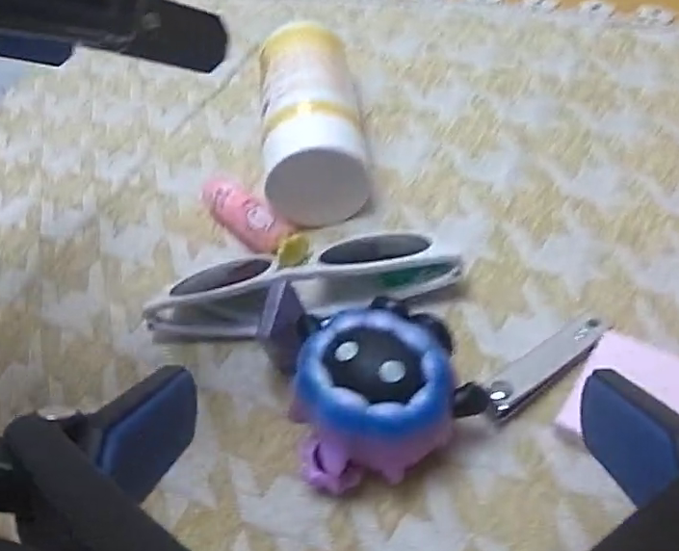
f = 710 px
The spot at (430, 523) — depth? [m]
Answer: 0.220 metres or so.
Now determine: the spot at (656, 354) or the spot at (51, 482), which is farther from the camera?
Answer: The spot at (656, 354), I'd say.
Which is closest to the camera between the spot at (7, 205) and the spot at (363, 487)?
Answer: The closer one is the spot at (363, 487).
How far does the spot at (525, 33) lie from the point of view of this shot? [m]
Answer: It's 0.379 metres away.
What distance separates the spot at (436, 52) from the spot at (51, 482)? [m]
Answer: My estimate is 0.351 metres.
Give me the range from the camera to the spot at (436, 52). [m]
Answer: The camera is 0.383 metres from the spot at (436, 52).
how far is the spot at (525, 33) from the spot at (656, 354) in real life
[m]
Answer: Roughly 0.223 metres.
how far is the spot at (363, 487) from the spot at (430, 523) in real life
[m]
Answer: The distance is about 0.026 metres.
